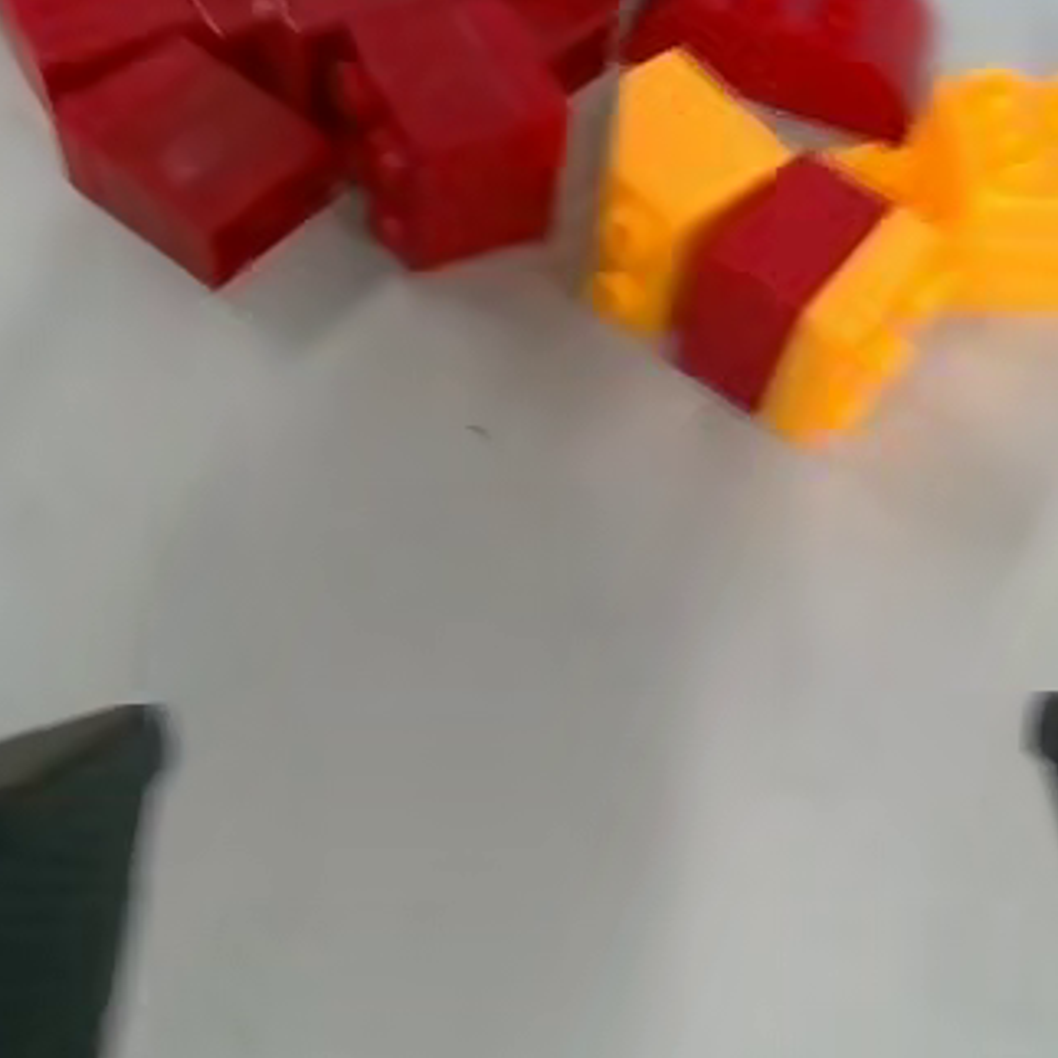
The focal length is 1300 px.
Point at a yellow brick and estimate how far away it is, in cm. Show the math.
Pixel: (692, 149)
Endpoints: (590, 281), (726, 88)
Apparent size = sqrt((726 - 590)^2 + (281 - 88)^2) = 236 px
Real size ≈ 3.8 cm
Distance from the camera = focal length * real size / apparent size = 1300 * 3.8 / 236 = 20.9 cm
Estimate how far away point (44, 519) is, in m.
0.201
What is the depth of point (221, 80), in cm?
22.0
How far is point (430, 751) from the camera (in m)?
0.191
